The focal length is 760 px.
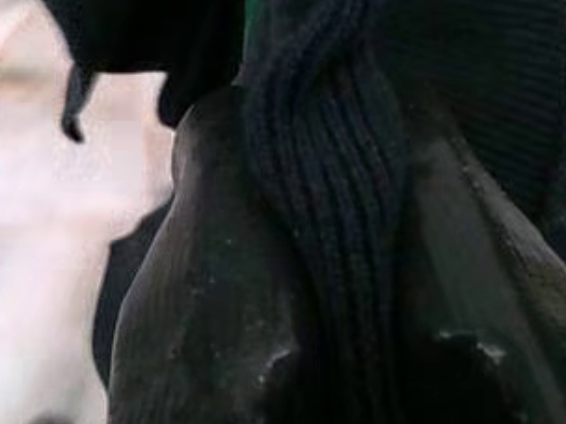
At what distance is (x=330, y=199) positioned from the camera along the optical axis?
2.44 inches

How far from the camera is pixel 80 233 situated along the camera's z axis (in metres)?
0.908

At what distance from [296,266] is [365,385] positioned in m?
0.011

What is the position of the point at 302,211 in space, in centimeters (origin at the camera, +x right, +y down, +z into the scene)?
(0.2, 0.0, 6.2)

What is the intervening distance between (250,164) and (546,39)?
0.052 metres

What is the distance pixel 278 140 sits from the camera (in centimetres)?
6.4

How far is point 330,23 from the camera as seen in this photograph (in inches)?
2.54

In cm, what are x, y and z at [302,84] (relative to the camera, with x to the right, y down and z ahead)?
(0.2, -1.1, 6.6)

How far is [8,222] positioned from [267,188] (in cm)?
92.8

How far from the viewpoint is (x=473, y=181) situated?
0.216 ft

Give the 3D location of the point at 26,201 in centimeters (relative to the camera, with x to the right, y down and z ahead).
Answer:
(-32.4, -1.4, 93.5)

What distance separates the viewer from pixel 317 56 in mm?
65

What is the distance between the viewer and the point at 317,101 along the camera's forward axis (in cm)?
6.6

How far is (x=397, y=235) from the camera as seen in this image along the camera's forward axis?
6.2 centimetres

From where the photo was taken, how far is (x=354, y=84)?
0.067 m

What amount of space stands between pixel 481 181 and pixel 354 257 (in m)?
0.014
